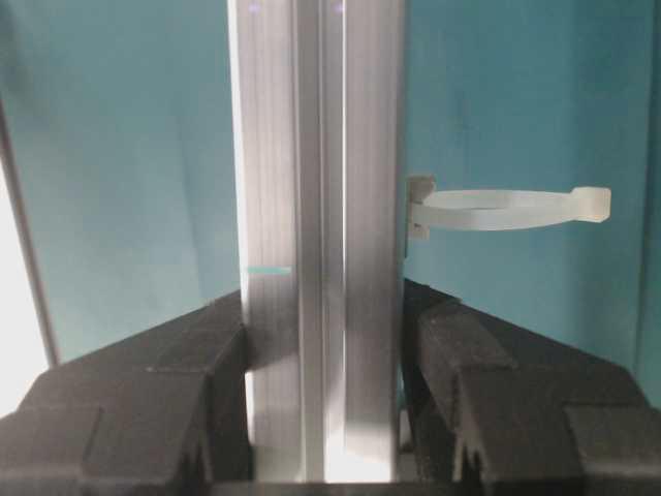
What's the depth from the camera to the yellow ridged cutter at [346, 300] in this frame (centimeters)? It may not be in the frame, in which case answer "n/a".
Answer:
n/a
